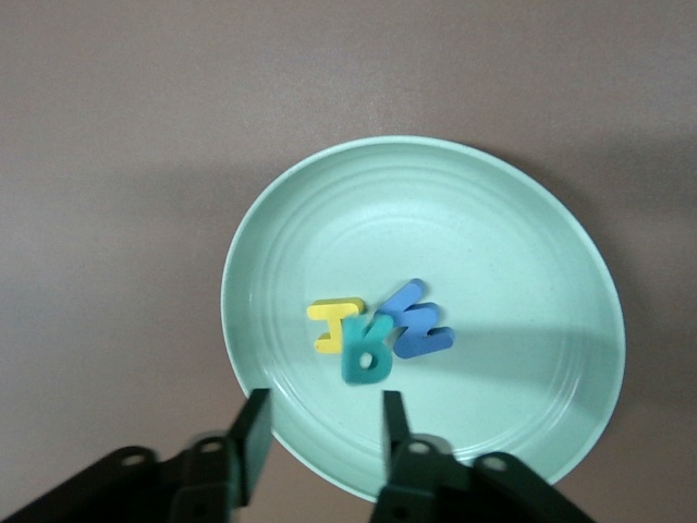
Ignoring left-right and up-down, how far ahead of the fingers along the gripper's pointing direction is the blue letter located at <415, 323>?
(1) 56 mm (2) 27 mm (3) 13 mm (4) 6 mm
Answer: 1
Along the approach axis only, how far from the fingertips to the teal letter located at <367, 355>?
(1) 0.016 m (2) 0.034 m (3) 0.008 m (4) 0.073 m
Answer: 4
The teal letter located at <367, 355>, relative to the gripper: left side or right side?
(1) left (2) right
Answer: 2
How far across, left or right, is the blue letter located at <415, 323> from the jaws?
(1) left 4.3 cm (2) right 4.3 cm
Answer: 2
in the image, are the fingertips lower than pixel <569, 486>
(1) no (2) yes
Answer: 1
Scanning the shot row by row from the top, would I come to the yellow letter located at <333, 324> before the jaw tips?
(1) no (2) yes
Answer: 2
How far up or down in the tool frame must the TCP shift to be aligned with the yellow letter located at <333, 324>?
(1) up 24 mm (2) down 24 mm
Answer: 1
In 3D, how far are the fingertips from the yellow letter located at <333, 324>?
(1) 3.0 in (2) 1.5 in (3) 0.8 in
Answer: 1
